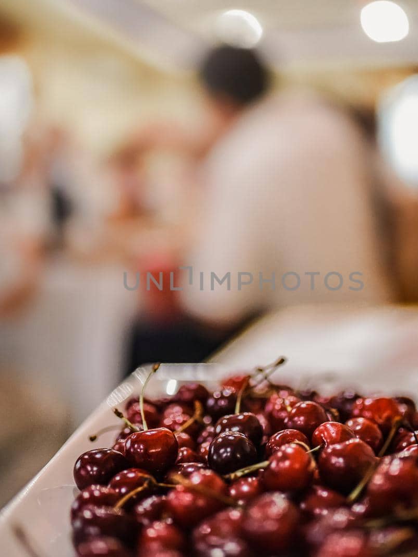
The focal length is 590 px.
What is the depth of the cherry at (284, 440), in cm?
36.4
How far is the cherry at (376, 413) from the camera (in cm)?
40.9
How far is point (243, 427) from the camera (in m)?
0.38
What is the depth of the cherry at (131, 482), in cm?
33.2
